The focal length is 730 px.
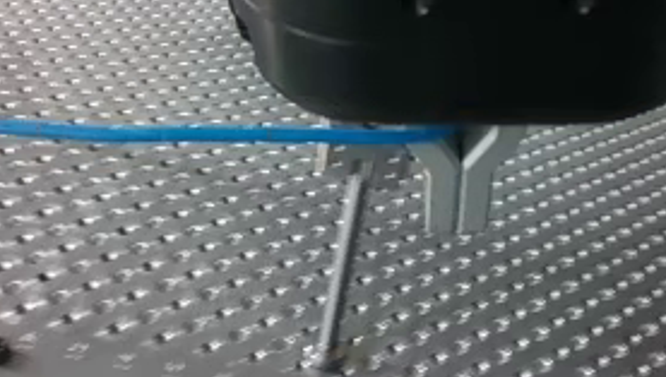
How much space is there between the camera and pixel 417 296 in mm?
367

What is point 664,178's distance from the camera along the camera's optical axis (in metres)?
0.491

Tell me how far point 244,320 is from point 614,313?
193mm

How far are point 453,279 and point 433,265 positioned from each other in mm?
14

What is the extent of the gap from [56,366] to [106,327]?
0.026m

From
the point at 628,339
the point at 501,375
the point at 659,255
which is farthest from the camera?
the point at 659,255

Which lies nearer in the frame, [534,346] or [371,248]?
[534,346]

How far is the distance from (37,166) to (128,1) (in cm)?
21.6

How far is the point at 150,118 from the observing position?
45.7 cm

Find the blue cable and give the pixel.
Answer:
(123, 128)

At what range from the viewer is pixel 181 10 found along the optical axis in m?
0.579

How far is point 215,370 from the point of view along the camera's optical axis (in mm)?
316

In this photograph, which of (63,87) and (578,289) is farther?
(63,87)

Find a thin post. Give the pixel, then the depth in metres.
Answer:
[345, 236], 0.285 metres

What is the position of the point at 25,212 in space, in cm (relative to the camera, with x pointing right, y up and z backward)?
(-15.1, -1.2, -37.7)

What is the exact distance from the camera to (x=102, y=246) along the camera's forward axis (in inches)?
14.42

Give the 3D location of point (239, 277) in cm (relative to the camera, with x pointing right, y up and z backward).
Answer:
(-4.5, -4.3, -36.2)

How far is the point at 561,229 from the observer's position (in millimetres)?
429

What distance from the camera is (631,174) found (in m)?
0.491
